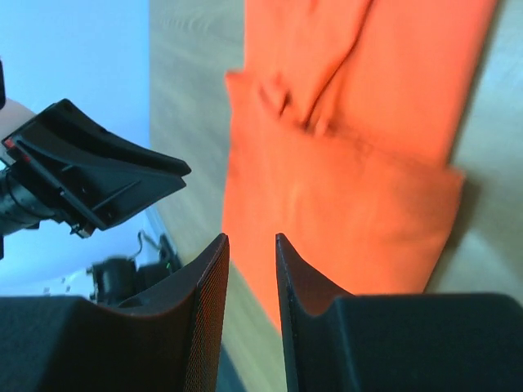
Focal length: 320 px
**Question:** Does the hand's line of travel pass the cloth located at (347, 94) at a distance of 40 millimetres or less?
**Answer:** nope

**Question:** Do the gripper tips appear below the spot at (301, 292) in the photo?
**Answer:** Nope.

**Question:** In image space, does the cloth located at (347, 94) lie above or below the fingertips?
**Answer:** The cloth located at (347, 94) appears above the fingertips in the image.

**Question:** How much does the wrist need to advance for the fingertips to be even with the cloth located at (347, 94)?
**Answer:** 9.0 centimetres in the pointing direction.

